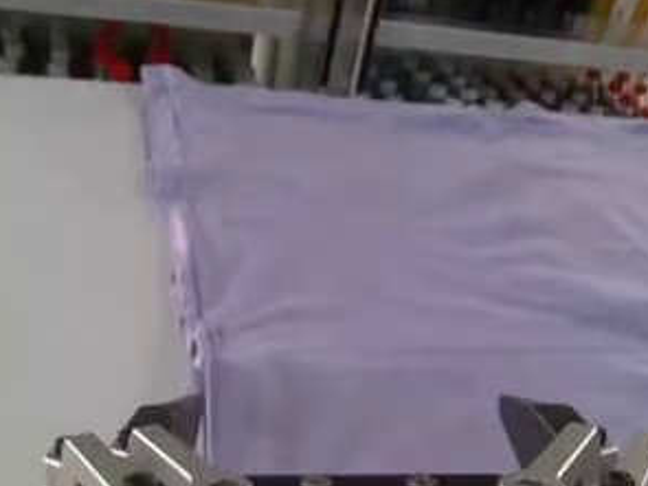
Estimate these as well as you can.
Which is more close to camera, the spot at (218,111) or the spot at (251,425)?
spot at (251,425)
depth from camera for the spot at (436,80)
Answer in inches. Just the number.
53
Is the camera more than 22 in away from the spot at (609,280)? (Y/N)
N
i need the depth for the spot at (271,319)
Answer in inches. Just the number.
14
